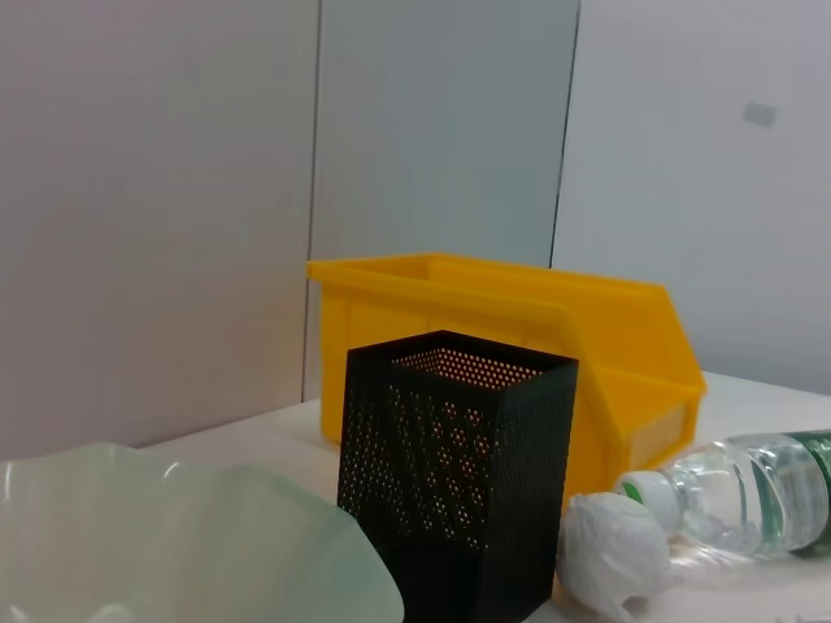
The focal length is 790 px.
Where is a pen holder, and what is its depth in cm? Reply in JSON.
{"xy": [455, 482], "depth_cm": 29.5}
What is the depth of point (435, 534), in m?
0.302
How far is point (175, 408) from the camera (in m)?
0.515
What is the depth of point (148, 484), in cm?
33.9
